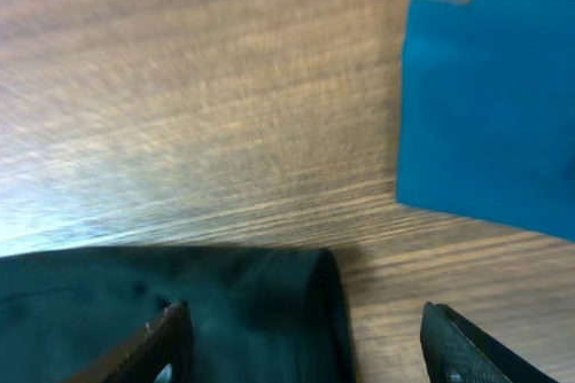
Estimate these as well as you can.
how to center the jaws on the bright blue cloth at <542, 150>? left or right, up or down, how much
(in mm) Roughly is fine. 76 millimeters right and 29 millimeters up.
The black fabric at <49, 305>: nearer than 200 millimeters to the end effector's fingertips? Reply YES or NO. YES.
Please report the distance between the lens and the bright blue cloth at <542, 150>. (in mm) Roughly is fine. Around 125 millimeters.
